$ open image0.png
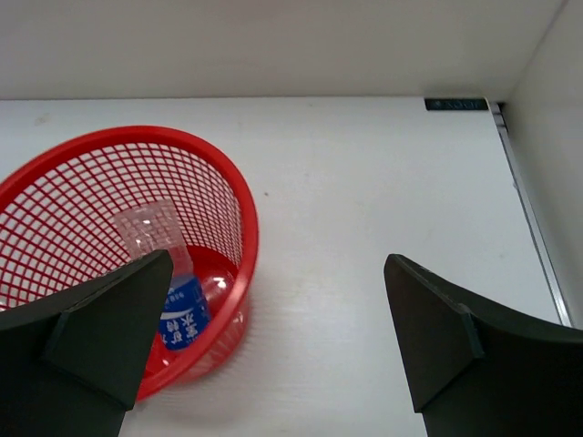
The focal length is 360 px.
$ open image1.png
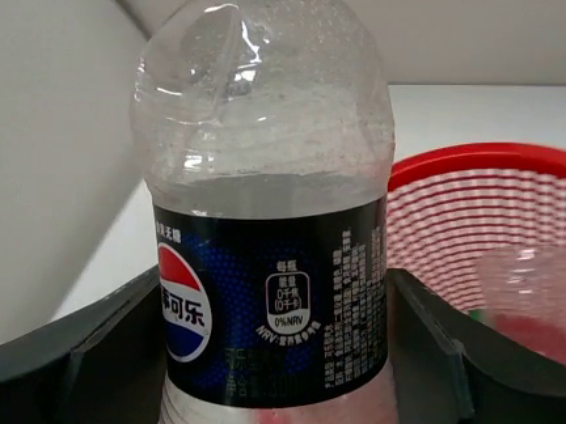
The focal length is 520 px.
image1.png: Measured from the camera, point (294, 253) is 102 millimetres away.
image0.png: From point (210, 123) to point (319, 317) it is 399 millimetres.
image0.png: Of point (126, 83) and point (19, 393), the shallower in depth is point (19, 393).
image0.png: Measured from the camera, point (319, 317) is 469 millimetres away.
